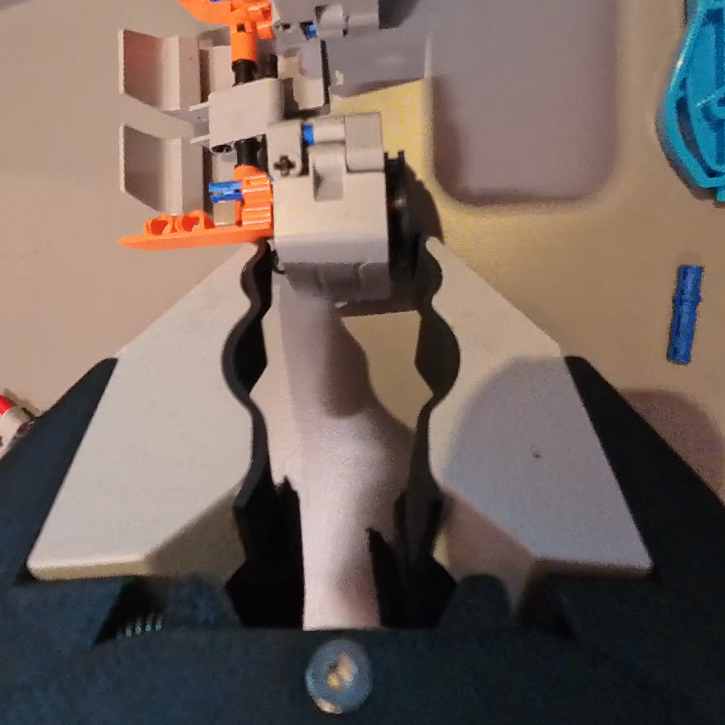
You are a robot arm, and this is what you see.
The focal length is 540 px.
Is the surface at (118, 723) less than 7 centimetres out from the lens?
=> yes
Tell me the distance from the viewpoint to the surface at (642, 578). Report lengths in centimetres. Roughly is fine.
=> roughly 7 centimetres
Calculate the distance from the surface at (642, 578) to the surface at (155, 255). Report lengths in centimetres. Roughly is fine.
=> roughly 16 centimetres
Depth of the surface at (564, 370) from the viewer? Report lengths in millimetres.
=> roughly 91 millimetres
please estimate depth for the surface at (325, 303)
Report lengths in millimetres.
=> roughly 162 millimetres
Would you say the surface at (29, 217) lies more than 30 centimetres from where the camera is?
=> no
